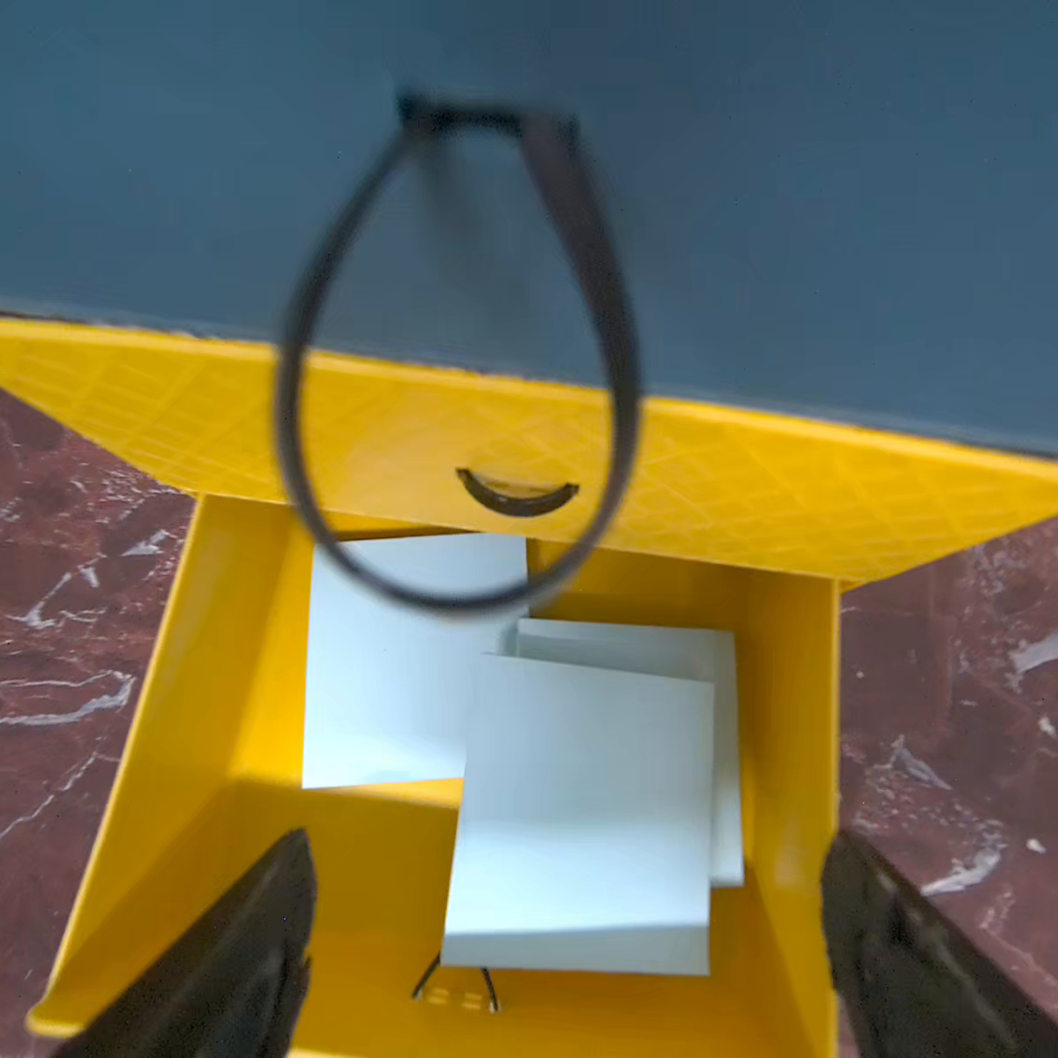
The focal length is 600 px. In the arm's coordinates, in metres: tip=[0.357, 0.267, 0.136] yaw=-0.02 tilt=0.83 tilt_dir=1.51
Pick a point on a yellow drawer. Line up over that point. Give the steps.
Yellow drawer: at (758, 490)
Where the gripper would land: (554, 814)
Gap right in the picture ≈ 0.034 m
Gap up in the picture ≈ 0.057 m
Picture right, in the arm's axes = (cos(yaw), sin(yaw)) = (cos(-0.02), sin(-0.02)) = (1.000, -0.020)
Picture up, in the arm's axes = (-sin(yaw), cos(yaw)) = (0.020, 1.000)
Move = gap right × picture right + gap up × picture up = 0.034 × (1.000, -0.020) + 0.057 × (0.020, 1.000) = (0.035, 0.056) m
Goal = tip + move = (0.357, 0.267) + (0.035, 0.056) = (0.392, 0.323) m
Distance to move = √(0.035² + 0.056²) = 0.066 m
Lined up before the move (within 0.02 m)? 0.066 ≥ 0.02, so no
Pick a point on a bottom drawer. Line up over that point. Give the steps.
Bottom drawer: at (205, 799)
Where the gripper would land: (554, 814)
Gap right in the picture ≈ -0.112 m
Gap up in the picture ≈ 0.002 m
Picture right, in the arm's axes = (cos(yaw), sin(yaw)) = (cos(-0.02), sin(-0.02)) = (1.000, -0.020)
Picture up, in the arm's axes = (-sin(yaw), cos(yaw)) = (0.020, 1.000)
Move = gap right × picture right + gap up × picture up = -0.112 × (1.000, -0.020) + 0.002 × (0.020, 1.000) = (-0.112, 0.004) m
Goal = tip + move = (0.357, 0.267) + (-0.112, 0.004) = (0.245, 0.271) m
Distance to move = √((-0.112)² + 0.004²) = 0.112 m
Lined up before the move (within 0.02 m)? 0.112 ≥ 0.02, so no
